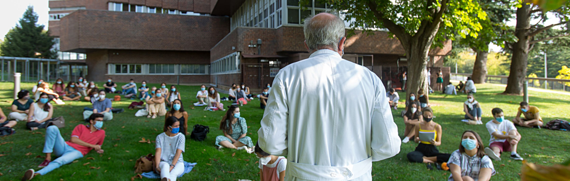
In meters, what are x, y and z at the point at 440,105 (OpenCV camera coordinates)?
(7.53, 0.71, 16.39)

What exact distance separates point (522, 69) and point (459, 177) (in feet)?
66.3

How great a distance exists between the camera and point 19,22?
47.0 metres

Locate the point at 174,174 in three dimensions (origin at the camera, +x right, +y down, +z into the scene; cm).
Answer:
(-198, 151, 610)

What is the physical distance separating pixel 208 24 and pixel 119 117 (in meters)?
28.9

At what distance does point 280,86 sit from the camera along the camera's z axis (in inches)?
80.3

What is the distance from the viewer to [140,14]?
37.6 metres

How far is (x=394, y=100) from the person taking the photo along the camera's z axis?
48.7 ft

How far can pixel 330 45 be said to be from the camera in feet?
7.30

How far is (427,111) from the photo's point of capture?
7984mm

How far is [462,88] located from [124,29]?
3369cm

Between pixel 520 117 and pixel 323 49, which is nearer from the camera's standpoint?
pixel 323 49

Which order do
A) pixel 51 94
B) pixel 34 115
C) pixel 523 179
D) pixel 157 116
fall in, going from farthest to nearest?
pixel 51 94 > pixel 157 116 > pixel 34 115 > pixel 523 179

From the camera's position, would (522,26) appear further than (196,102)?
Yes

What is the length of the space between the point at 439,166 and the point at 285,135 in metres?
5.95

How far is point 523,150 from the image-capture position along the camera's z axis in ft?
26.3

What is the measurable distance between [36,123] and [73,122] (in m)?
1.44

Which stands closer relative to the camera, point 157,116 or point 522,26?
point 157,116

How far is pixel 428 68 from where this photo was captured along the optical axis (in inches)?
1028

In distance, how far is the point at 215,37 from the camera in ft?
131

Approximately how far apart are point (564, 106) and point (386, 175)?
48.0 feet

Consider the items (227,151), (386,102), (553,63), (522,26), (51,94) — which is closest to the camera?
(386,102)

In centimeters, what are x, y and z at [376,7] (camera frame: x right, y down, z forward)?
(394, -356, 1451)
